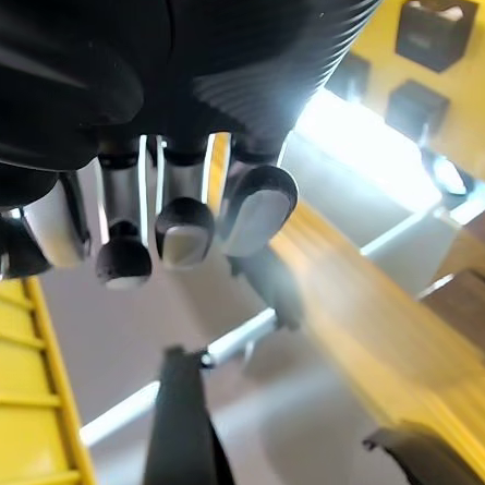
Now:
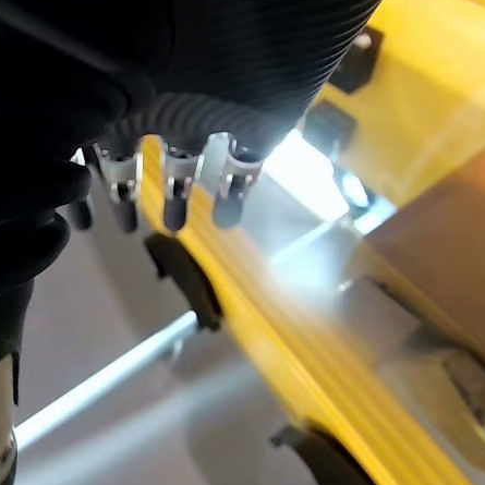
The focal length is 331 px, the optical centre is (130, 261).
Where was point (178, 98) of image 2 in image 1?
on the gripper
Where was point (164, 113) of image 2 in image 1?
on the gripper
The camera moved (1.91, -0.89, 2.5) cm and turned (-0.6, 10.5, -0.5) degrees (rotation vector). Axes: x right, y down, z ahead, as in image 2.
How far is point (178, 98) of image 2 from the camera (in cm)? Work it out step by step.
Same point in image 1: it moves with the camera, so can't triangulate
Depth by eye ≈ 7.9 cm
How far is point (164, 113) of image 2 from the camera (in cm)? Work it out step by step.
Same point in image 1: it moves with the camera, so can't triangulate
Depth by eye ≈ 8.5 cm
